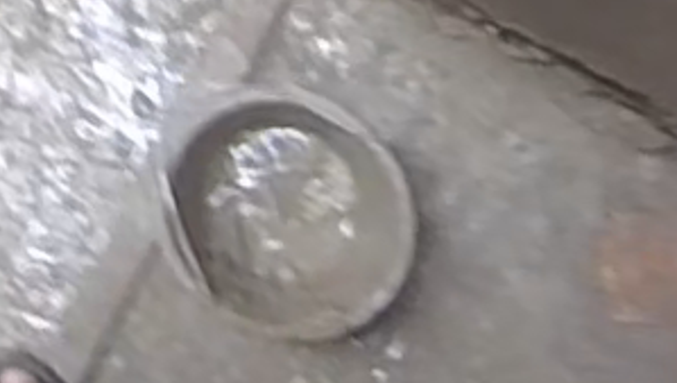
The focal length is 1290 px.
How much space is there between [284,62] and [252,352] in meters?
0.325

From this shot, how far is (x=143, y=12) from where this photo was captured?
154.9cm

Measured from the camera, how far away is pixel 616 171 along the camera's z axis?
147.7 cm

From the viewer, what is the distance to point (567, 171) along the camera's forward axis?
1483mm

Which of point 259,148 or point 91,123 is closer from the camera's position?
point 259,148

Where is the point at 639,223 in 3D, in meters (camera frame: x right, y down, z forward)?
(0.340, 0.036, 1.479)

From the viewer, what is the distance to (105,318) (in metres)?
1.422

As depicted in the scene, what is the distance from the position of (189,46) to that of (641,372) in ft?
2.143

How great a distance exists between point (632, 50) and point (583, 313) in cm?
38.0

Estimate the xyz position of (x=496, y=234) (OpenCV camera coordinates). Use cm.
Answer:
(18.0, 4.9, 147.9)

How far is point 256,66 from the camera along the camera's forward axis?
4.629 ft

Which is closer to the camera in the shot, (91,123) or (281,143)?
(281,143)

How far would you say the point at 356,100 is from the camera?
4.738 feet

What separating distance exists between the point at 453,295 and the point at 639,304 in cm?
21.4

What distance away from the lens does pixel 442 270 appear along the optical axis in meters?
1.472

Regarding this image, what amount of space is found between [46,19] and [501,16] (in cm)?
55.5

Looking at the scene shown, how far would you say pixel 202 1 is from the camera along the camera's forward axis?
5.090 ft

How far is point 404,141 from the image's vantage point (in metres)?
1.458

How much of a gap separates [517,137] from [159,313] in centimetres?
44.9

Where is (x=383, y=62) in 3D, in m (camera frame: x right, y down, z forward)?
(0.050, -0.143, 1.442)

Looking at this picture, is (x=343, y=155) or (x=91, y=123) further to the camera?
(x=91, y=123)
